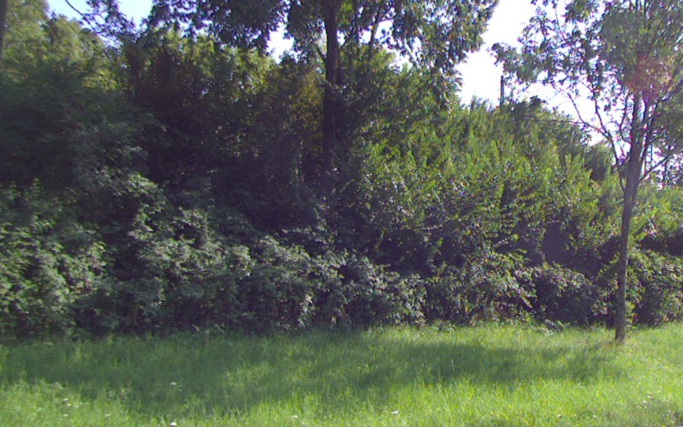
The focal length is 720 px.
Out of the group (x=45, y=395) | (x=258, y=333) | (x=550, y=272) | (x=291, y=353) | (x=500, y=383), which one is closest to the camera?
(x=45, y=395)

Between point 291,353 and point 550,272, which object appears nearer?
point 291,353

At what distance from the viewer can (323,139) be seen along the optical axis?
17097 millimetres

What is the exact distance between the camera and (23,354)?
9269mm

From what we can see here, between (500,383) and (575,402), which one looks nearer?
(575,402)

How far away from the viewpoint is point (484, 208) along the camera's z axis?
15705 mm

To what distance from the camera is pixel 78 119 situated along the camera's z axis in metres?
12.3

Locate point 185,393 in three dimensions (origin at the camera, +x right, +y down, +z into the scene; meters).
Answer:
(-1.64, 1.83, 7.67)

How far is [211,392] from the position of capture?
784 centimetres

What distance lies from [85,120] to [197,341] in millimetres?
4667

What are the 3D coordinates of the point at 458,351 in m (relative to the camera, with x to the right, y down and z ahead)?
(1.88, 2.11, 11.27)

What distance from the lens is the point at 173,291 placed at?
1141 cm

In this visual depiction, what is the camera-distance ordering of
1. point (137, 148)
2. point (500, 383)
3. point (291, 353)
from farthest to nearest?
1. point (137, 148)
2. point (291, 353)
3. point (500, 383)

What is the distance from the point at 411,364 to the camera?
30.7 ft

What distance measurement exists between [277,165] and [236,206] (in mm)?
1289

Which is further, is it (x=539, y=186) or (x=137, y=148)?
(x=539, y=186)

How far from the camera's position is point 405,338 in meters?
12.0

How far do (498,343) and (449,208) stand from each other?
4.16 meters

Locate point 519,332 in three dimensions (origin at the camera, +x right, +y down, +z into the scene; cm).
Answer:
(372, 240, 1468)

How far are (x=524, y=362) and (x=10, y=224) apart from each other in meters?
7.79

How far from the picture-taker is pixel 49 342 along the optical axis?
10.1 m

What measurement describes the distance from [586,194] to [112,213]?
12.4m

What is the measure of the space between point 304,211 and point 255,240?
169 cm
